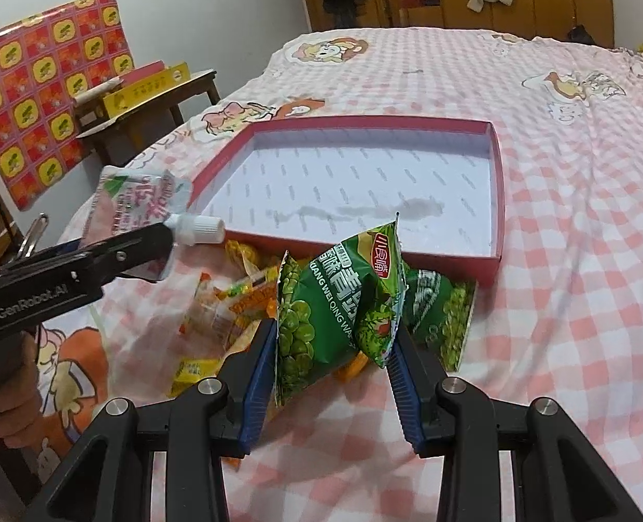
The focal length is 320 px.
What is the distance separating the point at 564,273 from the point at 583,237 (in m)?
0.043

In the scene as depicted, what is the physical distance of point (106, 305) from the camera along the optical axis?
0.266 metres

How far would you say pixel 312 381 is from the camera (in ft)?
0.353

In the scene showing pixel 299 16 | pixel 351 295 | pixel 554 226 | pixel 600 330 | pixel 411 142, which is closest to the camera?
pixel 351 295

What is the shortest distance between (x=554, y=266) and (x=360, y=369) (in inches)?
5.95

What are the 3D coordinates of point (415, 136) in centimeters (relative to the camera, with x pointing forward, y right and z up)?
(29.9, 9.6, 12.7)

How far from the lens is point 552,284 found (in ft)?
0.561

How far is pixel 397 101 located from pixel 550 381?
47.1 centimetres

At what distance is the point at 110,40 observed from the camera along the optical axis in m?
1.024

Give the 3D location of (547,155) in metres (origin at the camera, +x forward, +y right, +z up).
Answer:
(0.258, 0.236, 0.108)

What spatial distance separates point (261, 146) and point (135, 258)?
0.266 meters

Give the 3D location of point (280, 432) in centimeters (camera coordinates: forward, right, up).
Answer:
(16.2, -2.4, -9.8)

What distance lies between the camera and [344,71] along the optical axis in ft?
2.356

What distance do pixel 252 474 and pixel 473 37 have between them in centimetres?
126.3

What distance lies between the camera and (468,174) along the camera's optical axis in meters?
0.259

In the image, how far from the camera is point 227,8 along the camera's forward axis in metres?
1.700

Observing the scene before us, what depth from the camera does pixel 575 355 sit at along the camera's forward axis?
135 millimetres

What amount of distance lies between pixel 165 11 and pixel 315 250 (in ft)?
6.569

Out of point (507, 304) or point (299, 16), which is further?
point (299, 16)

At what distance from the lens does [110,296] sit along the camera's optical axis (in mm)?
271

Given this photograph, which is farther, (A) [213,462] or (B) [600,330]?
(B) [600,330]

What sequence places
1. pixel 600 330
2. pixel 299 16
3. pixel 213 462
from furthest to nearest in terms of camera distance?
pixel 299 16, pixel 600 330, pixel 213 462

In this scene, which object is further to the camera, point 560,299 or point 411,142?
point 411,142
